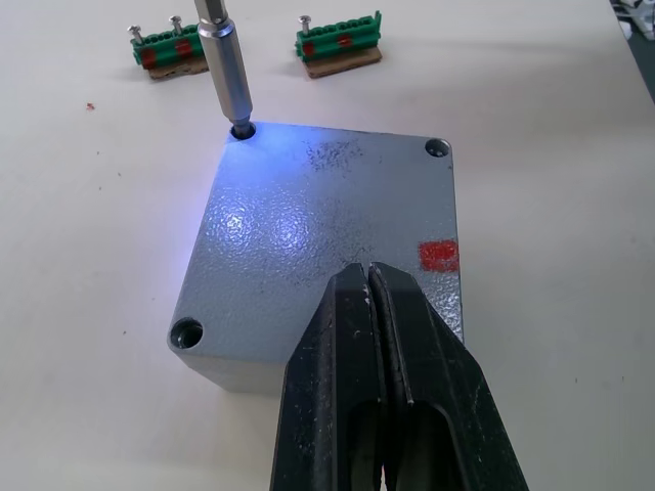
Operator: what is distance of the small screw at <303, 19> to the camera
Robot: ~19.9 centimetres
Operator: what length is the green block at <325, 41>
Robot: ~4.4 centimetres
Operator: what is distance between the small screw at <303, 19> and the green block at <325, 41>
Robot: ~1.5 centimetres
